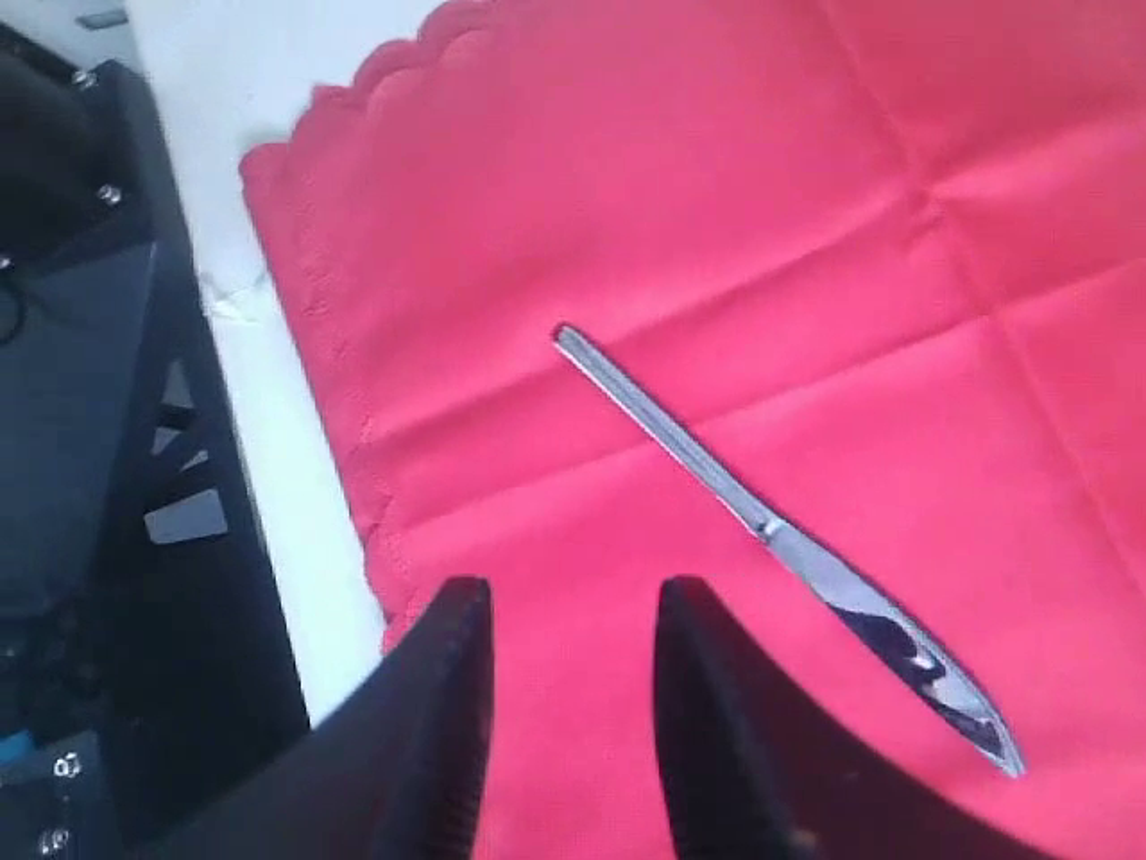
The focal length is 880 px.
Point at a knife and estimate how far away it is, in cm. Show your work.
Location: (885, 627)
Opposite edges: (574, 328), (1022, 759)
Span in pixels = √((1022 − 574)² + (759 − 328)²) = 622 px
Actual span ≈ 21.0 cm
Distance from the camera = focal length × actual span / span in pixels = 880 × 21.0 / 622 = 29.7 cm
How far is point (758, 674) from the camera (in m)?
0.090
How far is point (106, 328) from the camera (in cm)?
43.4
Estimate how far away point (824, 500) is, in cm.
30.8
